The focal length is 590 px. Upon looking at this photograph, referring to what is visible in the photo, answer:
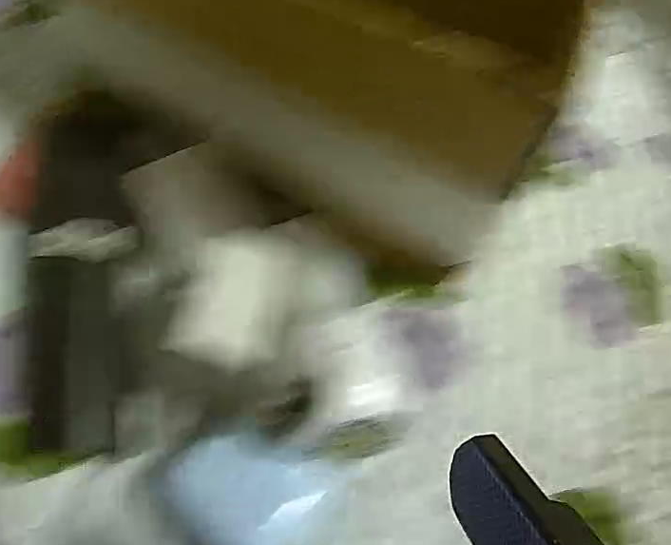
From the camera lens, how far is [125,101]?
0.25 metres

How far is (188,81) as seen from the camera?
0.715 ft

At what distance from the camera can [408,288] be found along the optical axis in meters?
0.25

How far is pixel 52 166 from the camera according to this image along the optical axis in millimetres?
222

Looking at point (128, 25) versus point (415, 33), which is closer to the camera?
point (415, 33)

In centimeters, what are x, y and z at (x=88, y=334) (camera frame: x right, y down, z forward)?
(-8.8, 2.3, 19.8)

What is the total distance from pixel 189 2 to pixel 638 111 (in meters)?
0.33

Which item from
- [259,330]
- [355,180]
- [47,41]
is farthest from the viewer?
[47,41]

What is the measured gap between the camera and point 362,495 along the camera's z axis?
197 millimetres

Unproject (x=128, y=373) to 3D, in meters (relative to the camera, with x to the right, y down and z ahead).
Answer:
(-0.076, 0.038, 0.206)

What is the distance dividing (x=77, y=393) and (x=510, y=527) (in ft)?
0.51

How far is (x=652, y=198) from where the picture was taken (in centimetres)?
31.1

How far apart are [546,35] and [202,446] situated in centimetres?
29.4

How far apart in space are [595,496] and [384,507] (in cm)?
8.2

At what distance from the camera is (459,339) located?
9.55 inches

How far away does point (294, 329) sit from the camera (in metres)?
0.20

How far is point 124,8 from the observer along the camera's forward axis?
201 mm

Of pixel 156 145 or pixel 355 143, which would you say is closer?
pixel 355 143

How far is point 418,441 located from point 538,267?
0.11 metres

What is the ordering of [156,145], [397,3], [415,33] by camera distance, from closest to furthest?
1. [415,33]
2. [156,145]
3. [397,3]

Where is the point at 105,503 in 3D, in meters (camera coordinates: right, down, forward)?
(-0.075, 0.080, 0.178)

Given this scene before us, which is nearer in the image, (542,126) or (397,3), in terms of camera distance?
(542,126)

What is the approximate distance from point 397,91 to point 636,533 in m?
0.17
